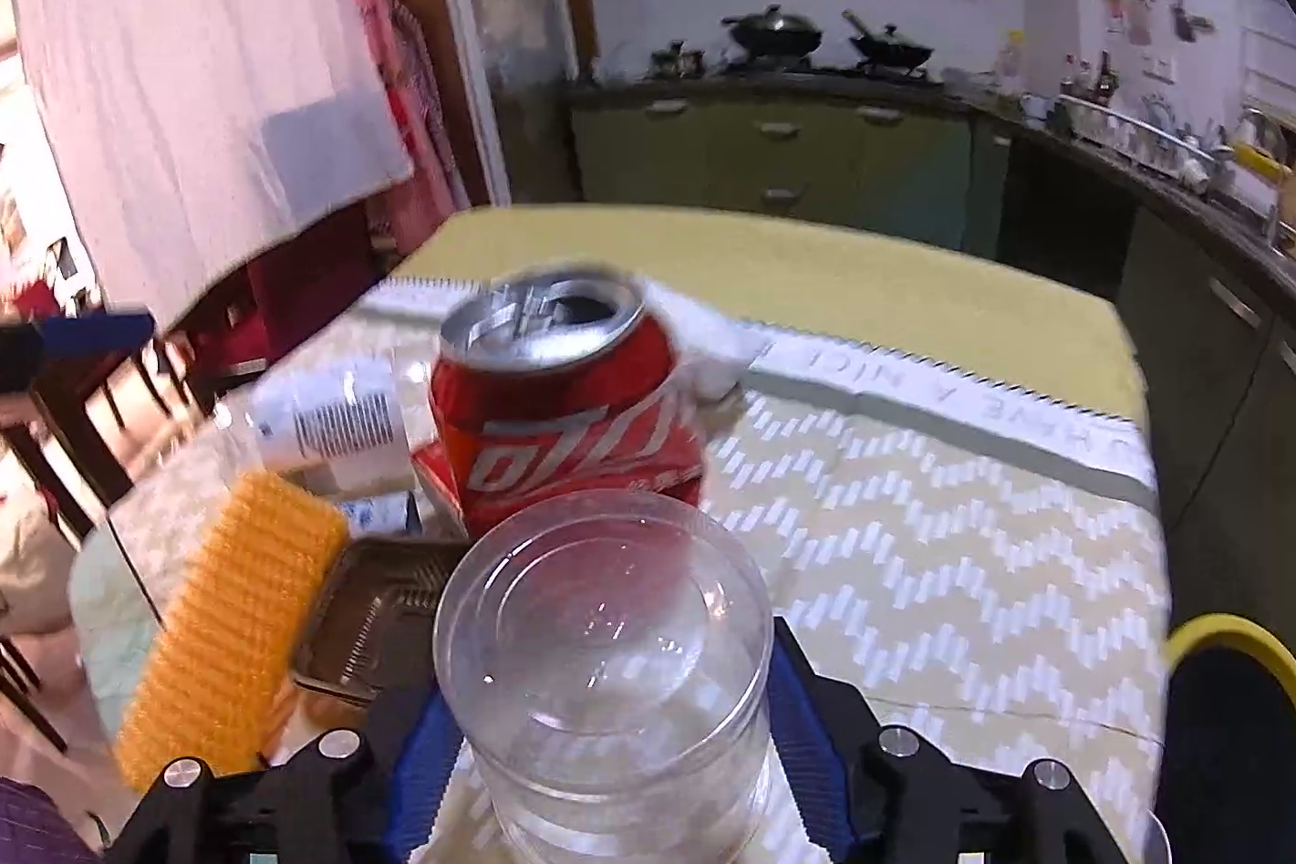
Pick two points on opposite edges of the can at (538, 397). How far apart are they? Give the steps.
Real span ≈ 5.9 cm
Opposite edges: (434, 414), (680, 376)
Apparent span = √((680 - 434)² + (414 - 376)²) = 249 px
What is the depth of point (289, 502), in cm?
19.3
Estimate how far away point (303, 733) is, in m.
0.17
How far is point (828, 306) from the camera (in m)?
0.33
